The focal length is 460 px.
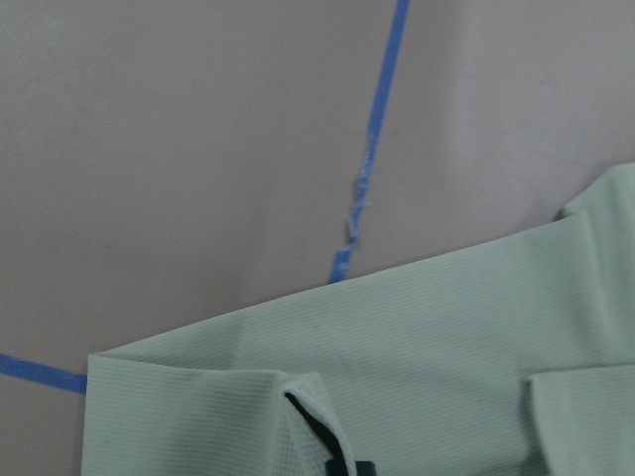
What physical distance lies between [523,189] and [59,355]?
1.039 feet

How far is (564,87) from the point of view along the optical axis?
1.180 ft

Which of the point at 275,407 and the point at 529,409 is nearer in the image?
the point at 275,407

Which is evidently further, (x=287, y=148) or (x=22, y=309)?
(x=287, y=148)

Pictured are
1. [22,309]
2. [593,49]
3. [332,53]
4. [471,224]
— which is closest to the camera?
[22,309]

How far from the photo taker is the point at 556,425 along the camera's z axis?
0.911 ft

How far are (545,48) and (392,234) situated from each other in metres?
0.212

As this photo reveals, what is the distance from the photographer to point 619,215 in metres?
0.329

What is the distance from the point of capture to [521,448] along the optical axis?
0.891 feet

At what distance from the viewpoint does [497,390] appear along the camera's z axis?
0.281 meters

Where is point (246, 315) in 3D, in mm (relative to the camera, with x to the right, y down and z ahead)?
(-43, 45, 279)

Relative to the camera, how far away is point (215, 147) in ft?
1.027

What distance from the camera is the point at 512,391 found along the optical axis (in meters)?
0.282

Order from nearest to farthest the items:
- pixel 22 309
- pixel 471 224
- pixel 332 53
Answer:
pixel 22 309 → pixel 471 224 → pixel 332 53

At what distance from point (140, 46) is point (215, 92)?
6.6 cm

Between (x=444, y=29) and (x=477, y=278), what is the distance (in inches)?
7.99

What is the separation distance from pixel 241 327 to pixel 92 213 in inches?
4.68

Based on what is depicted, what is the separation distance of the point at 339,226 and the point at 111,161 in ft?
0.510

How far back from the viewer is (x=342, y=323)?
28.3 centimetres

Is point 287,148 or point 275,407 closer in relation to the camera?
point 275,407

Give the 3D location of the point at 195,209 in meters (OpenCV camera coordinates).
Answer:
(-0.079, -0.020, 0.298)

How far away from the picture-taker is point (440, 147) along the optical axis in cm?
33.1

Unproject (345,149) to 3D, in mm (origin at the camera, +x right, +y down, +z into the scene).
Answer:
(19, -64, 323)
